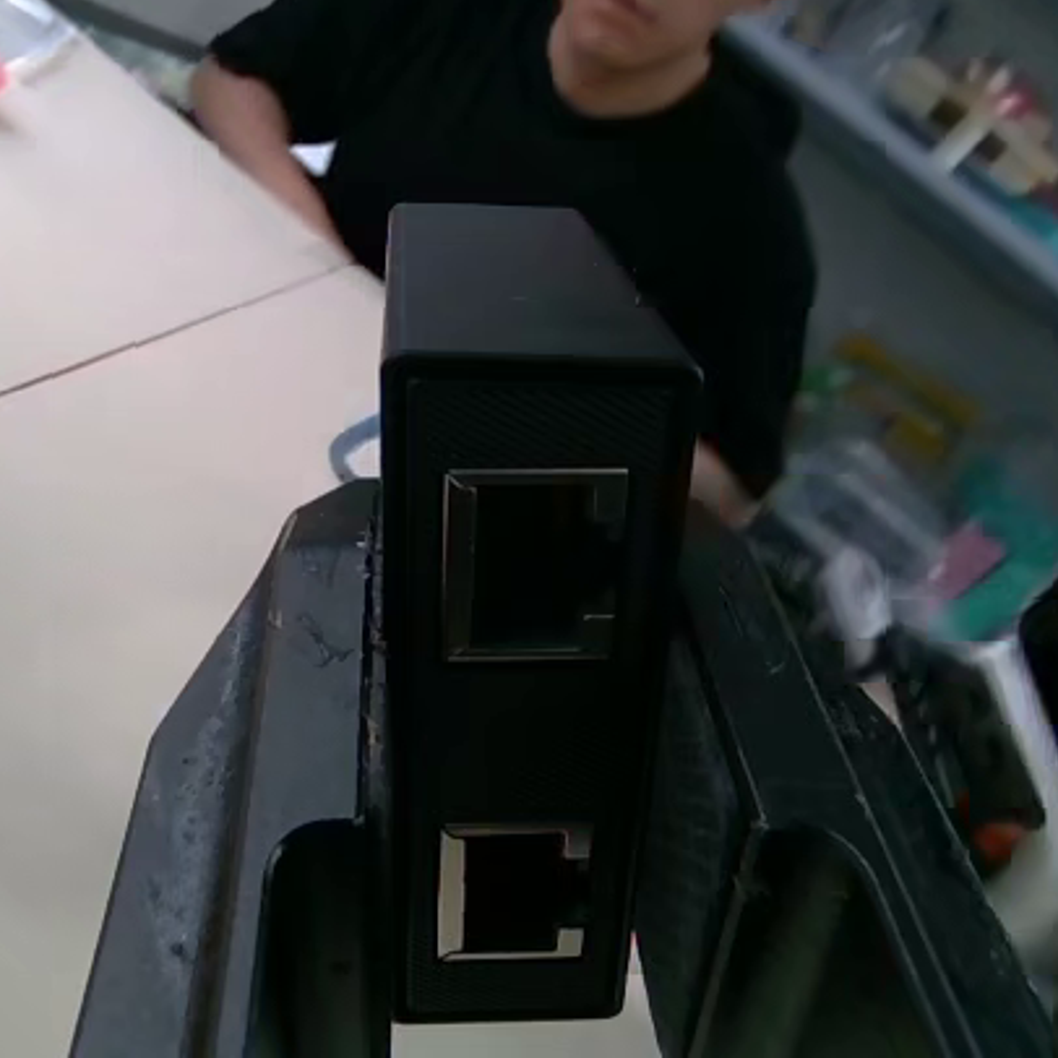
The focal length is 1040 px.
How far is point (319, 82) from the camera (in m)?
0.848
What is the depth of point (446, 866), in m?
0.077
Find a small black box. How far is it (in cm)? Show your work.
Location: (538, 394)
Endpoints: (382, 612), (672, 617)
Span in the image = √((672 − 382)² + (617 − 612)²) = 290 px
True span ≈ 2.0 cm
Depth = focal length × true span ÷ span in the image = 1040 × 2.0 ÷ 290 = 7.2 cm
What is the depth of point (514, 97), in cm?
82.0
